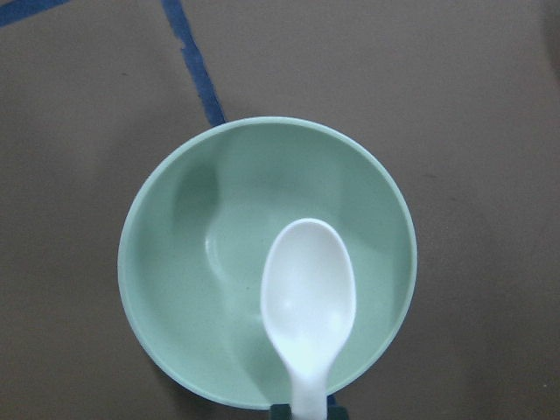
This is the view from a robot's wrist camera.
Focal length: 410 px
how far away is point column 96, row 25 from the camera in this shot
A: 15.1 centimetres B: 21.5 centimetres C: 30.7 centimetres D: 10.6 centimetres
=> B
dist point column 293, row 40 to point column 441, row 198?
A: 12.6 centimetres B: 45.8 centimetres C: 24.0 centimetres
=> A
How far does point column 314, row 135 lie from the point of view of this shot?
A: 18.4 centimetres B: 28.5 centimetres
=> A
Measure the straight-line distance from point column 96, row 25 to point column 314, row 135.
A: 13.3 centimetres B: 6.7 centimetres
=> A
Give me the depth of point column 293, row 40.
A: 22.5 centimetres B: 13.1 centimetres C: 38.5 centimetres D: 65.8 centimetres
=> A
